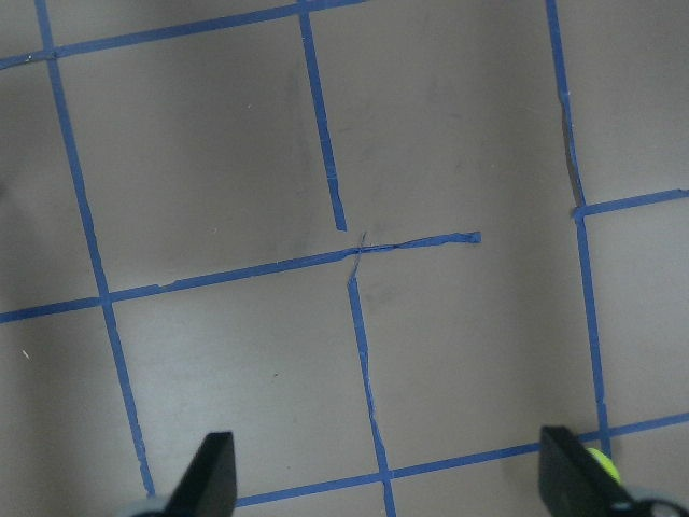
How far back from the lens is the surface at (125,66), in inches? 18.6 inches.
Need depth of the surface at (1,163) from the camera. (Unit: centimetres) 47.7 centimetres.
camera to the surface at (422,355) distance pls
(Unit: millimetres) 515 millimetres.
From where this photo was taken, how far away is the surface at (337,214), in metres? 0.495 metres.
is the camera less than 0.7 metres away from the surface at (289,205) Yes.
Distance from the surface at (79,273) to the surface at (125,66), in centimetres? 20.5 centimetres.
